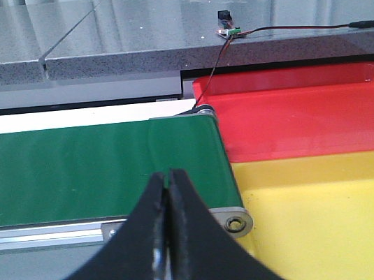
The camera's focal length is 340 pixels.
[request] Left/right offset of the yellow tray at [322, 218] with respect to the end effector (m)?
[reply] 0.15 m right.
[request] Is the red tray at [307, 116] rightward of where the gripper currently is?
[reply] Yep.
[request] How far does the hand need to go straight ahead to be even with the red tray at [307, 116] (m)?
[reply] 0.38 m.
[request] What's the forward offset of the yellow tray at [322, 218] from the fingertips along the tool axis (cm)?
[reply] 18 cm.
